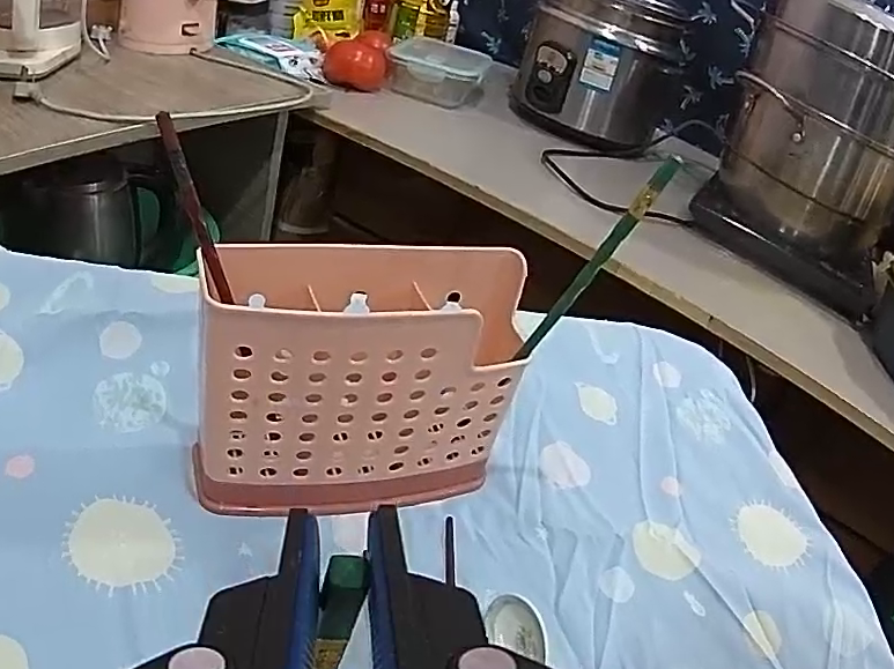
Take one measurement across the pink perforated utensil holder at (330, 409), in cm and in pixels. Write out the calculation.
True span ≈ 15.7 cm
Edge pixels: (357, 510), (361, 247)
Span in the image = √((361 − 357)² + (510 − 247)²) = 263 px
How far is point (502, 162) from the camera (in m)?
0.892
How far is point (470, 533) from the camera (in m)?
0.422
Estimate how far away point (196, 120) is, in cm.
77.1
